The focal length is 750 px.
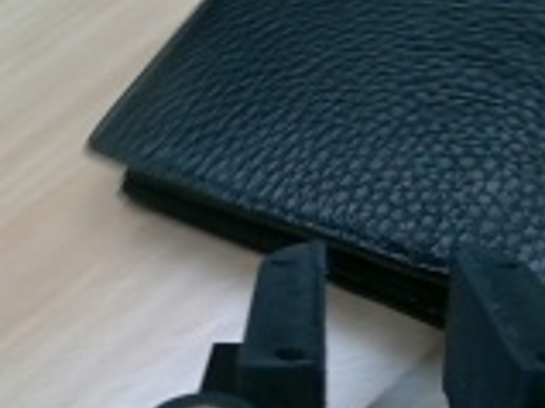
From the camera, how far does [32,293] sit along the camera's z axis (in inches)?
5.67

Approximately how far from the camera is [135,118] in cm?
15.1

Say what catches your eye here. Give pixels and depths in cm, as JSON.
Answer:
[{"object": "flat black grained-leather wallet", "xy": [481, 42], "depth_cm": 14.3}]

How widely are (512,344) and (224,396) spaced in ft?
0.097

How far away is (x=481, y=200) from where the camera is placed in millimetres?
123

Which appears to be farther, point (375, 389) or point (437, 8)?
point (437, 8)

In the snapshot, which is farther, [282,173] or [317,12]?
[317,12]

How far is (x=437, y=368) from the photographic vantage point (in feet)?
0.387

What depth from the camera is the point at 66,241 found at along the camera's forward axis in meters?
0.149

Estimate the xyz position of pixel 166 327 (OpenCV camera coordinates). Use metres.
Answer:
(-0.019, 0.022, 0.133)

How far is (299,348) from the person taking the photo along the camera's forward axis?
77 millimetres

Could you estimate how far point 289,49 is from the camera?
15.2 centimetres

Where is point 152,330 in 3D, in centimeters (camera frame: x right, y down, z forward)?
(-2.1, 2.3, 13.3)

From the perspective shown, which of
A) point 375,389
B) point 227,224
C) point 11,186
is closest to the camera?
point 375,389

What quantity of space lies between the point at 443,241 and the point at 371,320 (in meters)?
0.020

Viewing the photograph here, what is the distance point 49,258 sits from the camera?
0.485 ft

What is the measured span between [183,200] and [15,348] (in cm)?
4.1

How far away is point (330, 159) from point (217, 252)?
1.08 inches
